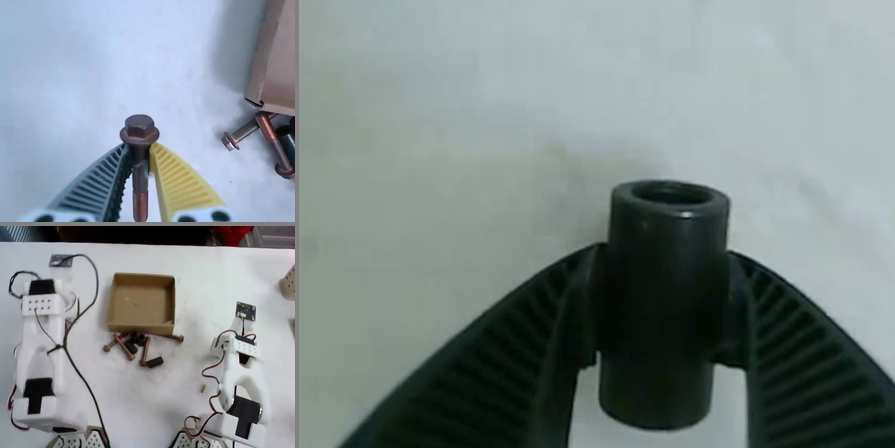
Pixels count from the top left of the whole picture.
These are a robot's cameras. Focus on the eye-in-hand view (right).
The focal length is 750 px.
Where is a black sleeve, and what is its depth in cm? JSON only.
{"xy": [668, 304], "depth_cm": 11.8}
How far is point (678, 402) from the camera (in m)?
0.122
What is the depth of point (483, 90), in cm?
14.1
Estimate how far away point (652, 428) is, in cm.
12.3
